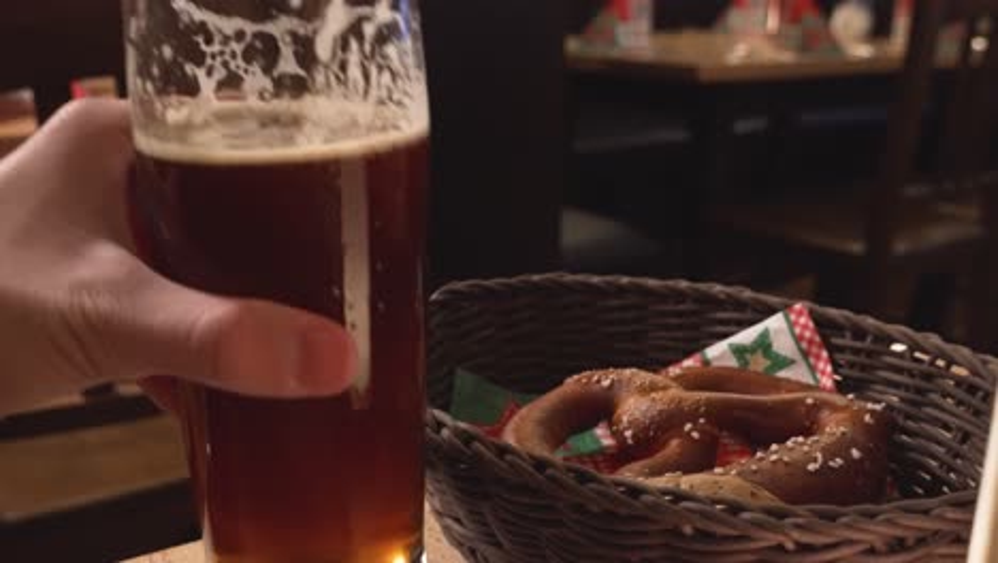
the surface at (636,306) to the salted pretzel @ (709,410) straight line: 8.9 cm
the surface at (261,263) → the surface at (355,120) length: 5.5 cm
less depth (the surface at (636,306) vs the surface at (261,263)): the surface at (261,263)
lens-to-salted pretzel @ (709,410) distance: 66.9 cm
